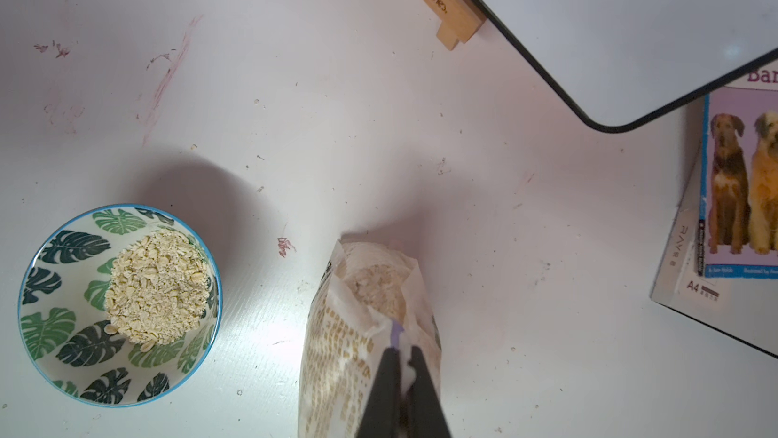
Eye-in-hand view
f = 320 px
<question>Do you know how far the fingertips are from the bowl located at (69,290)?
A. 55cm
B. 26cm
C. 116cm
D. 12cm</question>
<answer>B</answer>
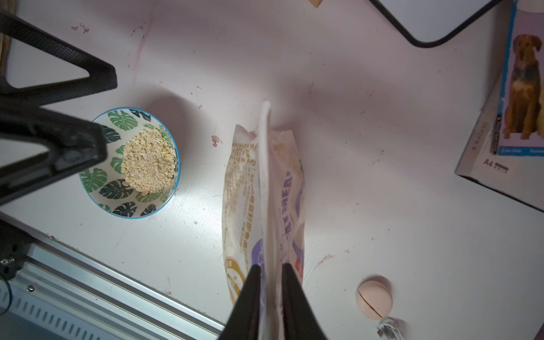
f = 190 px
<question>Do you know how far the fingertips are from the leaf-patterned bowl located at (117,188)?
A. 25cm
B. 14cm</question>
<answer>A</answer>
